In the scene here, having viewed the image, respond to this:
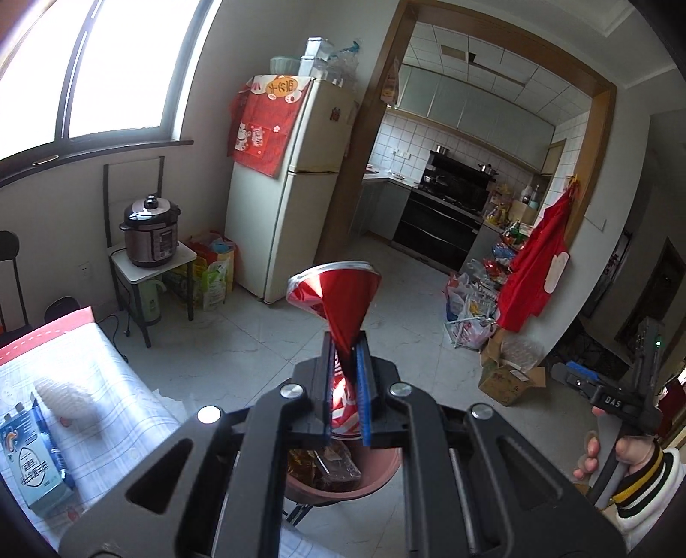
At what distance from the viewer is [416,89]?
8.462 feet

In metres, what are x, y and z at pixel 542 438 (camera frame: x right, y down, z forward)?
(1.432, 1.165, 1.210)

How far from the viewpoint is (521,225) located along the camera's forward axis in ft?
6.600

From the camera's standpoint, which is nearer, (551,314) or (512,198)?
(551,314)

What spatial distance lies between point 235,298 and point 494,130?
322.4 centimetres

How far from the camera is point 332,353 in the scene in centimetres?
10.3

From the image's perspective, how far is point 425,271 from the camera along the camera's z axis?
2924mm

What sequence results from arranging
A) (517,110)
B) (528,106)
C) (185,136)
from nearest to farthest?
(185,136) < (528,106) < (517,110)

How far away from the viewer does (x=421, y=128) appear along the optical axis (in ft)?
9.889

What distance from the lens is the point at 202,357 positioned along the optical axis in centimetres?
116.8

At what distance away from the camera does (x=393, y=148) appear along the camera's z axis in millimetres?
3283

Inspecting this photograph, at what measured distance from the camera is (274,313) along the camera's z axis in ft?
5.341

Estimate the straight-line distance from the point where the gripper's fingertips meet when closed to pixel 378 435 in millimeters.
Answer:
67

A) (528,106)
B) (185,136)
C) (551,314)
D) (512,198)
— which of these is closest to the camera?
(185,136)

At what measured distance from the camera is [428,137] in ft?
9.936

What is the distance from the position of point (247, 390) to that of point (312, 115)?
1352 millimetres

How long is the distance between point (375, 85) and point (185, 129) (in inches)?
46.43

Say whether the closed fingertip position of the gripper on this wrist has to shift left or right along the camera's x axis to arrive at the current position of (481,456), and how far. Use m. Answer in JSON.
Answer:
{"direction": "right", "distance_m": 0.035}

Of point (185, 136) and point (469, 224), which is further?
point (469, 224)

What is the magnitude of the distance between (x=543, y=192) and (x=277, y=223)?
8.859 ft

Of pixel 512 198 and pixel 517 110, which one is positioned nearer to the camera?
pixel 517 110

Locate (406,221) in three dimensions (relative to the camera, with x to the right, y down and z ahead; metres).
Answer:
(0.748, -0.651, 3.048)

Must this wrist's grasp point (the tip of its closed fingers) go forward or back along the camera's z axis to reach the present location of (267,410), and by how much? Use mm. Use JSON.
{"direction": "back", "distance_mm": 64}

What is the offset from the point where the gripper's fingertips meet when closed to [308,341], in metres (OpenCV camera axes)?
(-0.209, 0.352, 1.389)

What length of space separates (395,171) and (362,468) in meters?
3.522

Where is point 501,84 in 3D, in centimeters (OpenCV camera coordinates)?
(168.2, -203.3, 186.9)

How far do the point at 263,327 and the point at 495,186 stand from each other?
10.240 feet
